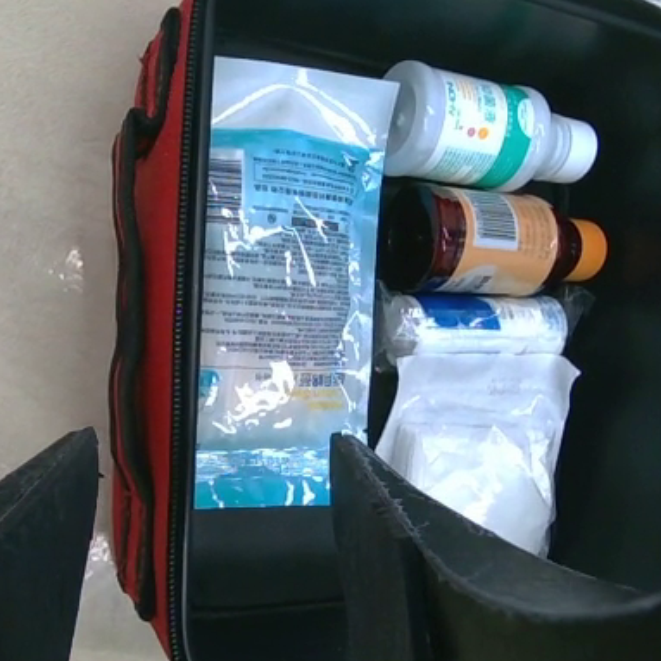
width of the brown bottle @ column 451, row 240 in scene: 4cm
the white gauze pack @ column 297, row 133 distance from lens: 26cm
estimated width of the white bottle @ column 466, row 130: 4cm
